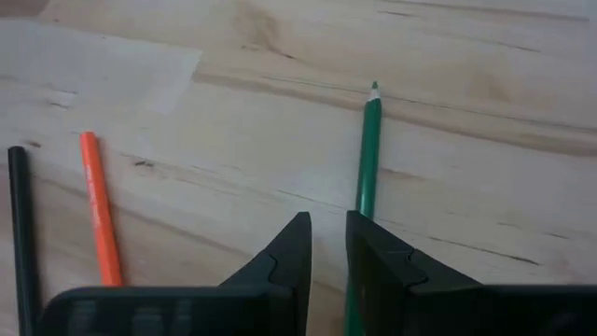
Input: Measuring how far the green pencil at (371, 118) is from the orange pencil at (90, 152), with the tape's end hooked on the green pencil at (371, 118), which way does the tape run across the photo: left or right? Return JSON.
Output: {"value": "left"}
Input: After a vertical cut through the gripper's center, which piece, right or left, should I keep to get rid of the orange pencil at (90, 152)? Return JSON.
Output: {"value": "right"}
